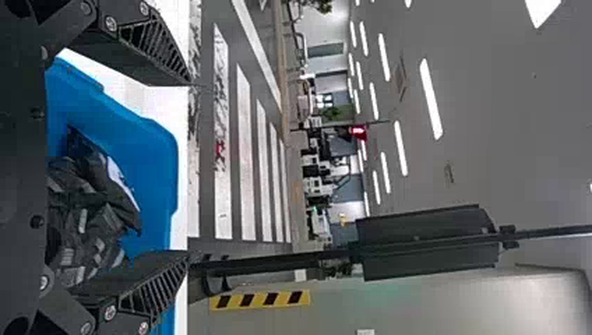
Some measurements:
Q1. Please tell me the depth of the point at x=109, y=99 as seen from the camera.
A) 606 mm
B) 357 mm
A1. B) 357 mm

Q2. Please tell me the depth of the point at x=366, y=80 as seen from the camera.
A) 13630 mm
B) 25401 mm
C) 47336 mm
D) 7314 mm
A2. D) 7314 mm

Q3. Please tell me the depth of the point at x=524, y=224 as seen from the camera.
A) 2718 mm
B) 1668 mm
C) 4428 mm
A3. A) 2718 mm

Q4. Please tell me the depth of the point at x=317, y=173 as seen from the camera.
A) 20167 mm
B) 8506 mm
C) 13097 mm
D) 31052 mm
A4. B) 8506 mm

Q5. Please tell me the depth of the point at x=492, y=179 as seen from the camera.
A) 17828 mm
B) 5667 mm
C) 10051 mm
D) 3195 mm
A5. D) 3195 mm

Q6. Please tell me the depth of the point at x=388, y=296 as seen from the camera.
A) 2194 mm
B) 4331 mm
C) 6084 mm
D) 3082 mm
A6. A) 2194 mm

